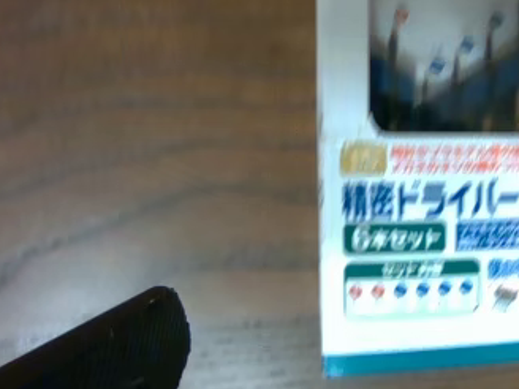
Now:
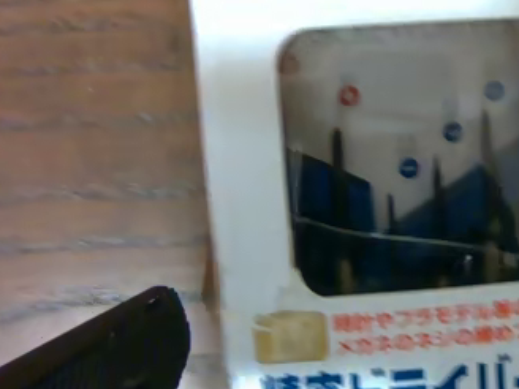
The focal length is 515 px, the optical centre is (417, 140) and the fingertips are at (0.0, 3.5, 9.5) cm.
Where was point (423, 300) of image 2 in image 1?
[446, 140]
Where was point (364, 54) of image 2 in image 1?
out of view
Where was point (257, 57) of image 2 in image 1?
out of view
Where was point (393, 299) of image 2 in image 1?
[428, 137]
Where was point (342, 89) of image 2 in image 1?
[396, 11]
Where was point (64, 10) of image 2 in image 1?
out of view
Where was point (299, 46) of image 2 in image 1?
out of view
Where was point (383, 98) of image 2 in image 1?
[425, 18]
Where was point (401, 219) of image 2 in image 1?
[432, 95]
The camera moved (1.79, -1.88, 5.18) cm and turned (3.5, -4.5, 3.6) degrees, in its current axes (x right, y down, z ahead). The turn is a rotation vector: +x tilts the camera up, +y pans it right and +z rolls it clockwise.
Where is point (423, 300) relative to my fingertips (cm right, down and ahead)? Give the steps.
Same point in image 1: (446, 140)
Lens distortion: small
Without the rotation = (446, 140) rotated by (-3.5, 4.5, -3.6) degrees = (488, 168)
Disparity in y = 168 - 300 = -132 px
Pixels from centre = 168 - 140 = 28 px
Depth = (focal length * move down - pixels from centre * move ahead) / disparity = (515 * (-1.88) - 28 * 5.18) / (-132) = (-968.2 - 145.04) / (-132) = -1113.24 / (-132) = 8.4 cm
Right of the camera = (x - centre x) * depth / focal length = (423 - 417) * 8.4 / 515 = 0.1 cm
Down from the camera = (y - centre y) * depth / focal length = (300 - 140) * 8.4 / 515 = 2.6 cm
Offset = (right, down, depth) - fingertips = (0.1, 2.6, 8.4) - (0.0, 3.5, 9.5) = (0.1, -0.9, -1.1) cm
Between the fingers? maybe
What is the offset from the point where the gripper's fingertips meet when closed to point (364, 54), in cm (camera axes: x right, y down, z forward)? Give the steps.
Same point in image 1: out of view, so can't triangulate
Depth: about 9.7 cm
Right of the camera = (x - centre x) * depth / focal length = (364 - 417) * 9.7 / 515 = -1.0 cm
Down from the camera = (y - centre y) * depth / focal length = (54 - 140) * 9.7 / 515 = -1.6 cm
Offset = (right, down, depth) - fingertips = (-1.0, -1.6, 9.7) - (0.0, 3.5, 9.5) = (-1.0, -5.1, 0.2) cm
Between the fingers? no
